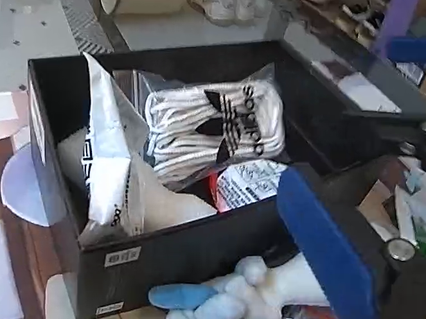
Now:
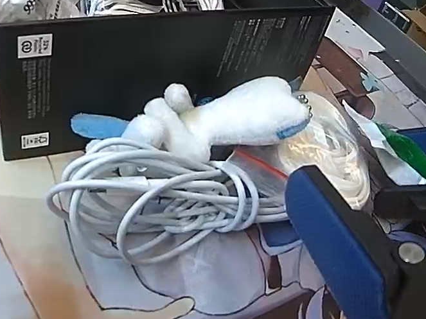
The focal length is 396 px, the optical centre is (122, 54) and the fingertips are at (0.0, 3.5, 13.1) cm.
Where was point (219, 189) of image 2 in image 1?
out of view
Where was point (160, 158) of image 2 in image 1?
out of view
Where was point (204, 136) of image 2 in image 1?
[277, 302]
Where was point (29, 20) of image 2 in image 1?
[117, 236]
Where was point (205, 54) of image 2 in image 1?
[274, 219]
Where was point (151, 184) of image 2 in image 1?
out of view
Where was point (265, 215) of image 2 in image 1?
out of view
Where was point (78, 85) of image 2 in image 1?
[155, 264]
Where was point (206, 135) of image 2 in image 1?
[279, 301]
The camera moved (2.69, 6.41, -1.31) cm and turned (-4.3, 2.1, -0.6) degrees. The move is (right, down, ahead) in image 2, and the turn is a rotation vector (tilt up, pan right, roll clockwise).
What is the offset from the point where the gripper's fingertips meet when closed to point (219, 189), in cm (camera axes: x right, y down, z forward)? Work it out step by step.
Same point in image 1: out of view, so can't triangulate
Estimated depth ≈ 14.7 cm
Right of the camera ≈ 3.8 cm
Down from the camera ≈ 5.3 cm
Offset = (right, down, depth) − fingertips = (3.8, 5.3, 14.7) − (0.0, 3.5, 13.1) = (3.8, 1.8, 1.6) cm
Between the fingers? no
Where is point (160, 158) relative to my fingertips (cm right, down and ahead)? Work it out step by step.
Same point in image 1: out of view, so can't triangulate
Estimated depth ≈ 14.2 cm
Right of the camera ≈ 1.4 cm
Down from the camera ≈ 3.9 cm
Offset = (right, down, depth) − fingertips = (1.4, 3.9, 14.2) − (0.0, 3.5, 13.1) = (1.4, 0.4, 1.1) cm
Between the fingers? maybe
